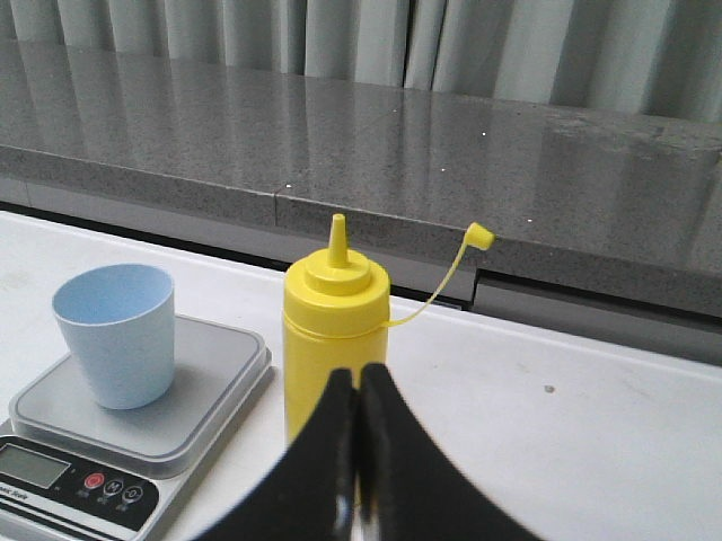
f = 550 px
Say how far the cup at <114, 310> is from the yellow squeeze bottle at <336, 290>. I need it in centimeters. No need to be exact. Roughly 19 centimeters
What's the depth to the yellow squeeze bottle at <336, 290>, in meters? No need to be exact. Roughly 0.30 meters
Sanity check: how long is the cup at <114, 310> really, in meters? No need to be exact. Roughly 0.10 meters
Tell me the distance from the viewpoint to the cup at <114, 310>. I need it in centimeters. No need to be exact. Roughly 40 centimeters
